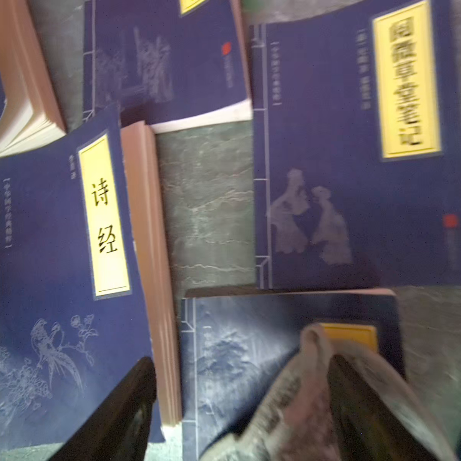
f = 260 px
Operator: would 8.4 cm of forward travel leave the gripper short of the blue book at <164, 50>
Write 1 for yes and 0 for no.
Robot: 1
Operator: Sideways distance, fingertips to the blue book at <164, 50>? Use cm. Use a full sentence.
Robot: Lining my fingers up with the blue book at <164, 50> takes a sideways move of 6.0 cm left.
